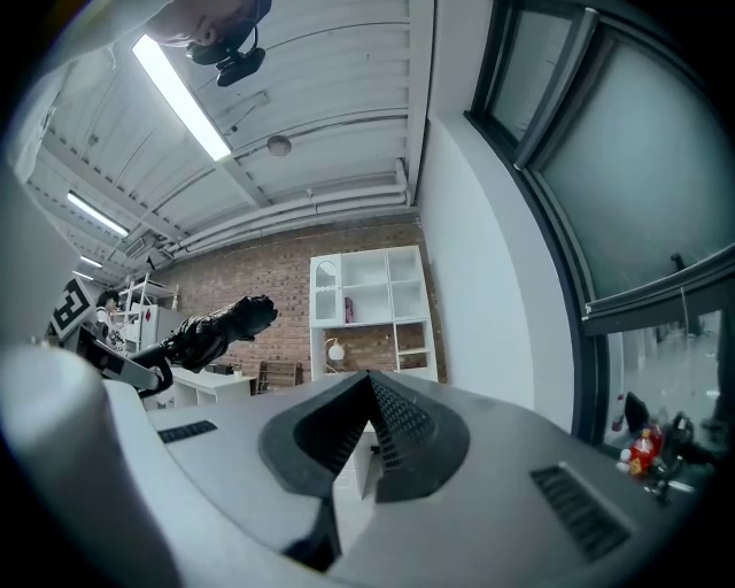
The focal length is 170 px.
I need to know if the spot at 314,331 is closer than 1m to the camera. no
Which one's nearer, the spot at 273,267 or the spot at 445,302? The spot at 445,302, it seems.
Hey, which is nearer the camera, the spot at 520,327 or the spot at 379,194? It's the spot at 520,327.
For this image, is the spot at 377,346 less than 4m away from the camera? yes
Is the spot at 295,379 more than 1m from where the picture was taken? yes
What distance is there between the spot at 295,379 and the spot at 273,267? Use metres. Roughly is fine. 1.4m or so.
